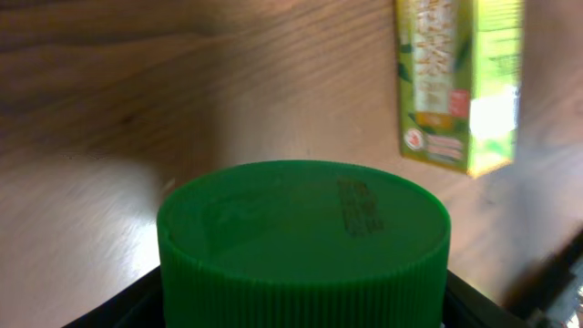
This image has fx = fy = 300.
Quick sanity check: the spot at pixel (61,182) more than 200 millimetres out from the camera? Reply YES or NO.
Answer: NO
Okay, the spot at pixel (196,53) versus the spot at pixel (290,72): which one's closer to the camera?
Answer: the spot at pixel (196,53)
Compare the depth of the spot at pixel (267,127) and the spot at pixel (519,277). Which is farther?
Answer: the spot at pixel (519,277)
What's the straight distance from the spot at pixel (188,146) over to the spot at pixel (519,277)?
Answer: 409 millimetres
